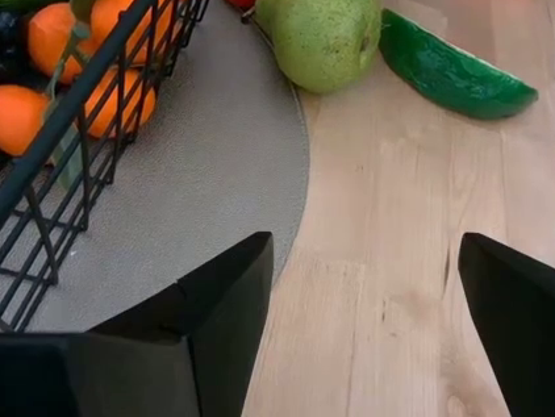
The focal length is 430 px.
The lateral offset of the watermelon slice from the gripper fingertips is 3.3 inches to the right.
Viewed through the wrist-mounted camera, the watermelon slice is displaced vertically from the gripper's boresight by 1.1 inches up.
Counting only the direction the gripper points, the pear is ahead of the jaw tips by 7.0 inches.
